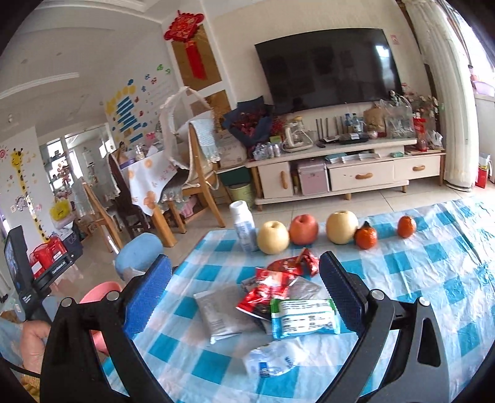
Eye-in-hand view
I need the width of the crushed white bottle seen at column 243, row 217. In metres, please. 0.047 metres or so.
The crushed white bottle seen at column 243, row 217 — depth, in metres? It's roughly 0.447 metres from the lens.
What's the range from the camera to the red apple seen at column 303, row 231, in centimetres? It's 42.2 centimetres away.
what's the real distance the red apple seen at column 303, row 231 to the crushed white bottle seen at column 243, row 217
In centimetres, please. approx 14.5 centimetres
